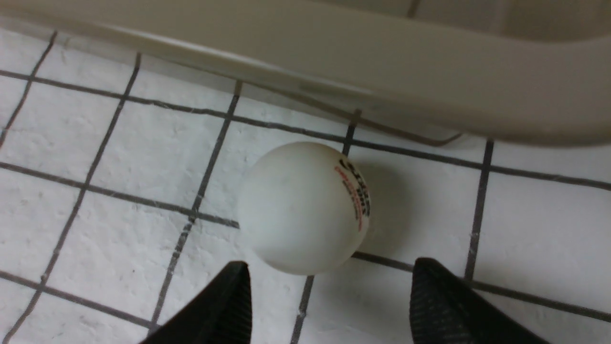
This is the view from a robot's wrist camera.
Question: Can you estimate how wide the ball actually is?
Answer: 3.7 cm

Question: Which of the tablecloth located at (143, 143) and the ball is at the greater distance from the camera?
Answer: the tablecloth

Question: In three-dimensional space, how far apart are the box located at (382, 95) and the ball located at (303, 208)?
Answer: 5.6 cm

